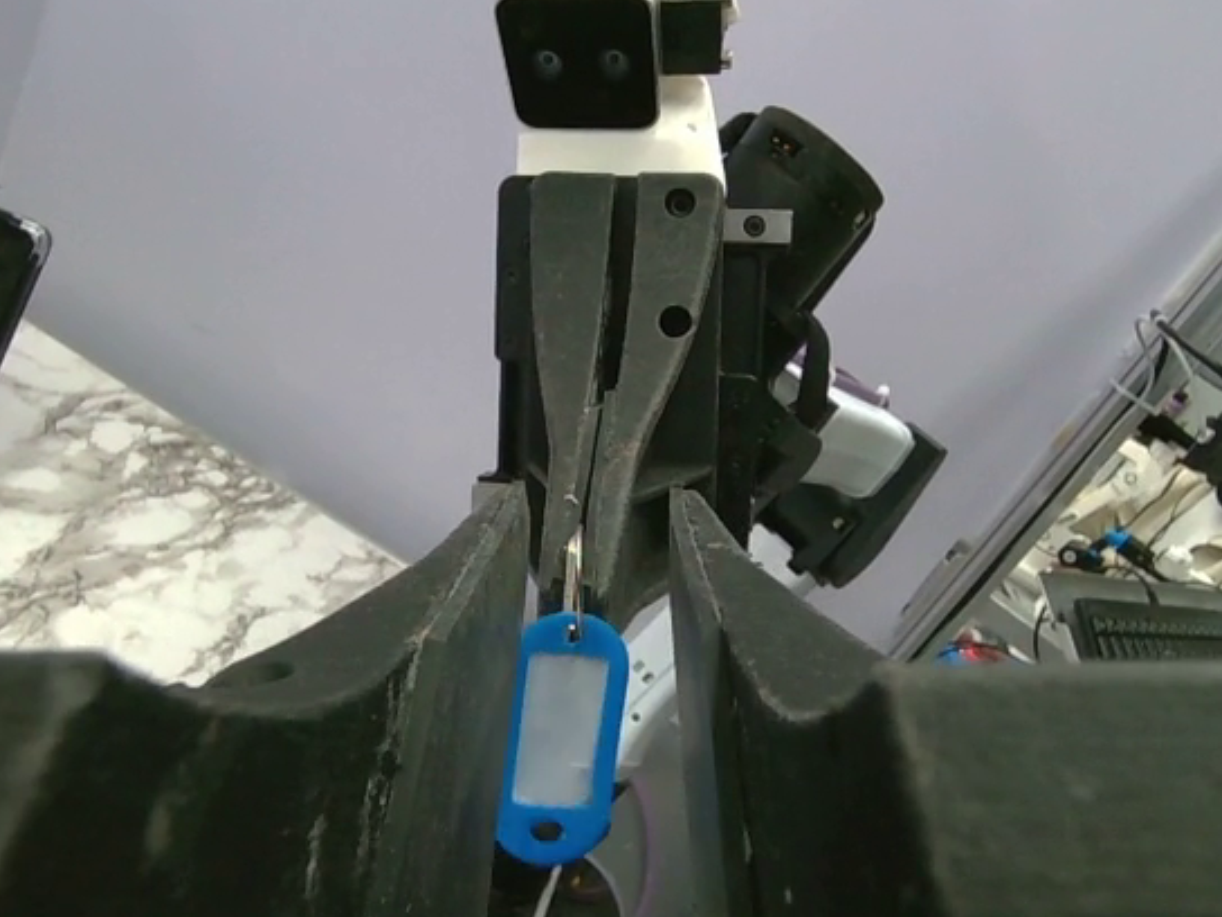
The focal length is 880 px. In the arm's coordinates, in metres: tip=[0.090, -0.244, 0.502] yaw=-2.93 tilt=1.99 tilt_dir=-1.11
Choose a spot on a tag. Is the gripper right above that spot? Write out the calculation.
Tag: pixel (571, 684)
Spot straight below the gripper: (537, 608)
Offset right in the image ≈ 0.011 m
Offset up in the image ≈ -0.006 m
Image right, in the arm's axes = (cos(yaw), sin(yaw)) = (cos(-2.93), sin(-2.93)) = (-0.978, -0.210)
Image up, in the arm's axes = (-sin(yaw), cos(yaw)) = (0.210, -0.978)
Move = offset right × image right + offset up × image up = 0.011 × (-0.978, -0.210) + (-0.006) × (0.210, -0.978) = (-0.012, 0.004) m
Goal = tip + move = (0.090, -0.244) + (-0.012, 0.004) = (0.078, -0.240) m
Distance to move = √((-0.012)² + 0.004²) = 0.013 m
Lined up (within 0.02 m)? 0.013 < 0.02, so yes
